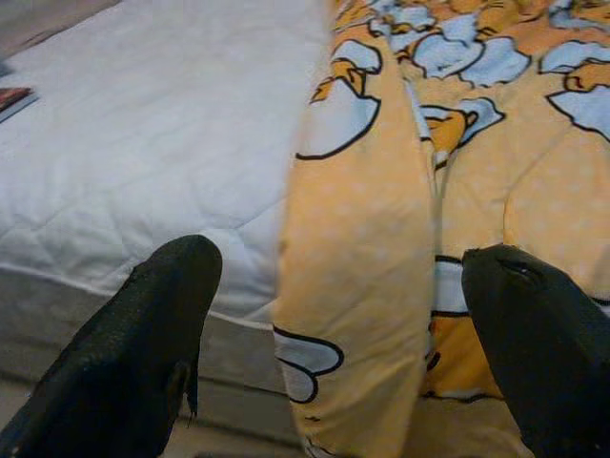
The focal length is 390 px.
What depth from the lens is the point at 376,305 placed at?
346 mm

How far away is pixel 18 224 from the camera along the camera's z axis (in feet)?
1.631

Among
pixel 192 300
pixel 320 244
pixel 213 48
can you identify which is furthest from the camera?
pixel 213 48

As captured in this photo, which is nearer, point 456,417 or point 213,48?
point 456,417

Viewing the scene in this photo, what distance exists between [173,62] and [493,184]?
0.642 m

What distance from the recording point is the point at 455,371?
36.4cm

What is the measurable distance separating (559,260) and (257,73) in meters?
0.520

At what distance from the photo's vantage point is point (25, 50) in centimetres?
94.9

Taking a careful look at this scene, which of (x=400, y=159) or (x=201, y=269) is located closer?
(x=201, y=269)

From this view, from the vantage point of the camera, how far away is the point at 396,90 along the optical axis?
427 mm

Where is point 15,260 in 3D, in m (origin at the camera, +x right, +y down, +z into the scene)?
(-0.392, 0.036, 0.513)

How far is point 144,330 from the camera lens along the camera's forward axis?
0.207 ft

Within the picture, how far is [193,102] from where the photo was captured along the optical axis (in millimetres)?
599

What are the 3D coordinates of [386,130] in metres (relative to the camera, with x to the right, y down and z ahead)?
(0.079, -0.104, 0.390)

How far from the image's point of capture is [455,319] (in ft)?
1.137

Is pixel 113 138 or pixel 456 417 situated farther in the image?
pixel 113 138

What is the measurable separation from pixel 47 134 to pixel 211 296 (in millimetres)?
653

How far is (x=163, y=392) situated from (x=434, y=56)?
60.4cm

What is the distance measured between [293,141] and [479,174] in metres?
0.221

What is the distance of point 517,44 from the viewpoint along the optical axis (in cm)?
55.0

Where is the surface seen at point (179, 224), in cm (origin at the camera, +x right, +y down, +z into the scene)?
(-14.4, -0.9, 43.1)

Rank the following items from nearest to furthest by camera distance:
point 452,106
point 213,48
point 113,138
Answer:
point 452,106 → point 113,138 → point 213,48

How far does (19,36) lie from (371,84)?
100.2 cm
